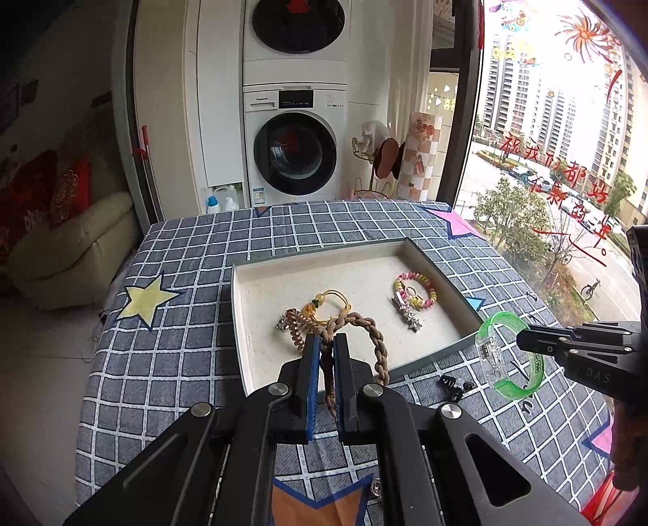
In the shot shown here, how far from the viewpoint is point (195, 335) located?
28.4 centimetres

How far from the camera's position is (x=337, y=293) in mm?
332

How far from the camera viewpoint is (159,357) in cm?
25.1

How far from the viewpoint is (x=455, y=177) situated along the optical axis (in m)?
1.16

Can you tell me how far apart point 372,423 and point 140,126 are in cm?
132.5

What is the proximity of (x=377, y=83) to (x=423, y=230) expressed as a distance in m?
1.30

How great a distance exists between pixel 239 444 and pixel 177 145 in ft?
4.07

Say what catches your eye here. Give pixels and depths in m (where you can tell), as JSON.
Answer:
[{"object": "brown braided hair tie", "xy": [378, 342]}, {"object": "shallow tray", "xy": [437, 356], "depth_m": 0.255}, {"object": "small black clip", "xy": [453, 386], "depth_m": 0.230}, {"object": "sofa", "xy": [69, 247]}]

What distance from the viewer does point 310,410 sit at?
0.234ft

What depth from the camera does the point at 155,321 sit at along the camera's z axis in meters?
0.29

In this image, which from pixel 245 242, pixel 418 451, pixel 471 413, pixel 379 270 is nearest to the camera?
pixel 418 451

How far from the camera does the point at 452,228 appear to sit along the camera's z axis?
528 mm

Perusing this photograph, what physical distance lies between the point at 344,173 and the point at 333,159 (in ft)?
0.98

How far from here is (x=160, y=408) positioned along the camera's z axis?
0.663 ft

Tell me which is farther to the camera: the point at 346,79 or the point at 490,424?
the point at 346,79

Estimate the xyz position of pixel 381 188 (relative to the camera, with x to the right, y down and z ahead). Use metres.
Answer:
(0.329, -0.531, 1.419)

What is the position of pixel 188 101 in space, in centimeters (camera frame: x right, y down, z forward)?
(-65.7, -83.4, 83.3)

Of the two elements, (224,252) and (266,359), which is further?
(224,252)
